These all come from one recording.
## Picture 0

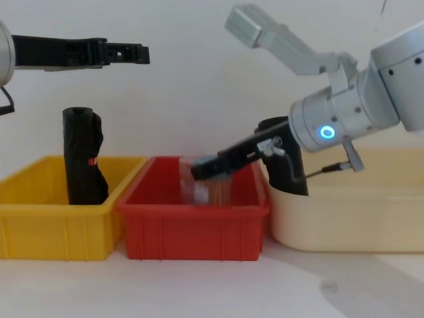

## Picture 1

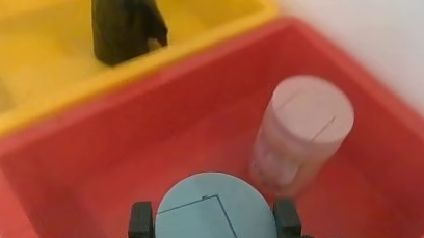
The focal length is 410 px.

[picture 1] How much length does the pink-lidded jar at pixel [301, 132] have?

Maybe 7.8 cm.

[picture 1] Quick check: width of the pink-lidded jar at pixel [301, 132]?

4.5 cm

